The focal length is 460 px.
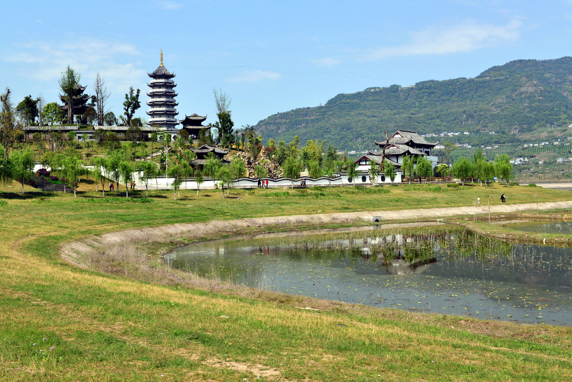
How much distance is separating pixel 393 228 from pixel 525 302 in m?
32.1

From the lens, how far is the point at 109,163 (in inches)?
2566

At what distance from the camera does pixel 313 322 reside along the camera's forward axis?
715 inches

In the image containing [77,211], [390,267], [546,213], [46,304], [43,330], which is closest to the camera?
[43,330]

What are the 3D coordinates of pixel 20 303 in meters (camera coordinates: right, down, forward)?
(-10.12, 4.29, 17.58)

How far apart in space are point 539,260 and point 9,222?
43.3 metres

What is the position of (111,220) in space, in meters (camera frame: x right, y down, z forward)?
(-18.14, 3.03, 47.97)

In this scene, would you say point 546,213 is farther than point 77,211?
Yes

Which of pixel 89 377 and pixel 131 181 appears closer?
pixel 89 377

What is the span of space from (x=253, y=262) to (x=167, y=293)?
14767mm

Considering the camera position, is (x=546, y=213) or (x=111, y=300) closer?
(x=111, y=300)

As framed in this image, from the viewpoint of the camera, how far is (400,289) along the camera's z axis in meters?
27.5

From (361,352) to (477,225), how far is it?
45446 millimetres

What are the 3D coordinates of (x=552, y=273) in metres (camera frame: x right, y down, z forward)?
(17.69, 5.49, 30.59)

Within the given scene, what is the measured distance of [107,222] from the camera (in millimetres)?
46938

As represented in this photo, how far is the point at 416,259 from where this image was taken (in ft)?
122

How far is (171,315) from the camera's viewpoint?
59.0 feet

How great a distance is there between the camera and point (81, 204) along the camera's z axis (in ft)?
183

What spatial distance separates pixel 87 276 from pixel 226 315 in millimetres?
9741

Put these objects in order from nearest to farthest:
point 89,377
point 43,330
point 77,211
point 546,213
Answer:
point 89,377 → point 43,330 → point 77,211 → point 546,213

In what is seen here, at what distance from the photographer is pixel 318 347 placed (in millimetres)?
15203

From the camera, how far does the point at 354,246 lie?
43469 millimetres

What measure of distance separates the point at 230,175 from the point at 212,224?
2217 cm
